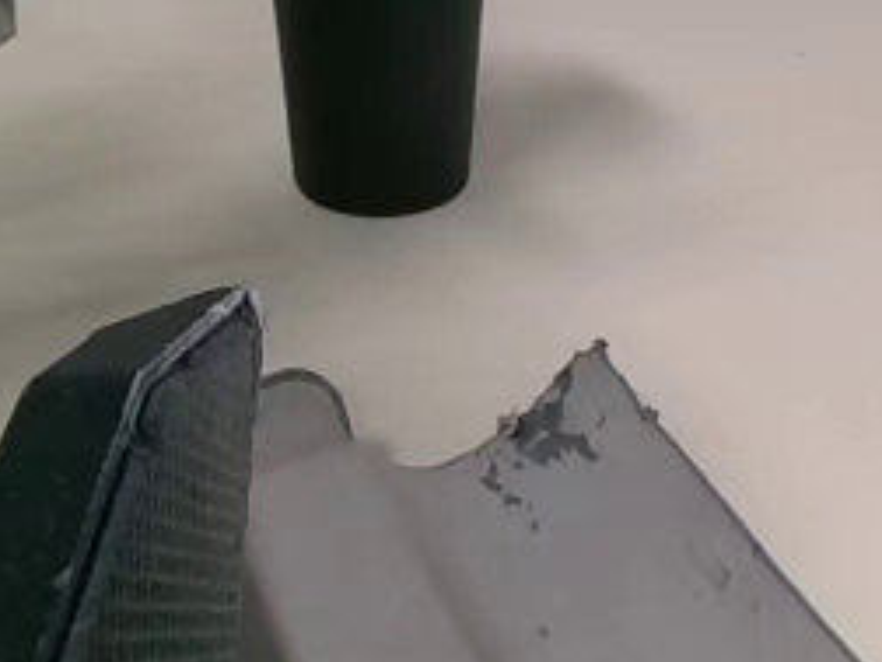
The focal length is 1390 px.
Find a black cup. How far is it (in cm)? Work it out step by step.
Location: (393, 141)
Edges: (274, 1), (479, 24)
Size in the image = √((479 − 274)² + (24 − 1)²) = 206 px
Physical size ≈ 6.3 cm
Distance from the camera = focal length × physical size ÷ size in the image = 1390 × 6.3 ÷ 206 = 42.5 cm
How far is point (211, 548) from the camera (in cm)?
8.6
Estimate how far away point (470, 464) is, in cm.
32.0
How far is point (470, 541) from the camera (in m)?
0.30
